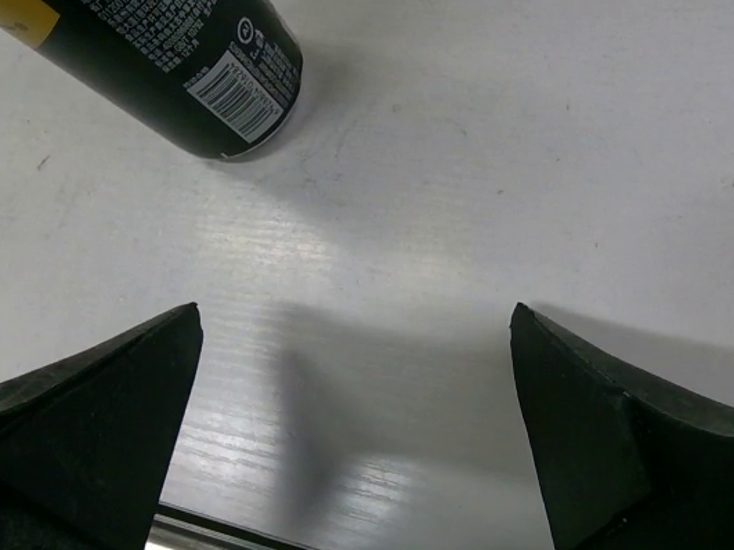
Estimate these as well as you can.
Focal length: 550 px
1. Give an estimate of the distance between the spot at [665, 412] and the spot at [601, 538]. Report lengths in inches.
My estimate is 1.1 inches.
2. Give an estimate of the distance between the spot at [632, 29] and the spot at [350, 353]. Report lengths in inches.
My estimate is 5.1 inches.
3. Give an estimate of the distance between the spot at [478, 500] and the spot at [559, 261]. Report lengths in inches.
My estimate is 2.7 inches.
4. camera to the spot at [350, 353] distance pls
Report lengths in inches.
Around 6.5 inches.
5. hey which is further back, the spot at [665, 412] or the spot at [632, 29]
Farther: the spot at [632, 29]
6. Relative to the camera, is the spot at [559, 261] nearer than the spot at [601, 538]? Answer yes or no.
no
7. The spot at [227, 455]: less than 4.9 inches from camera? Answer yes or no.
no
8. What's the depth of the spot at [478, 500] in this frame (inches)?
5.8 inches from the camera.
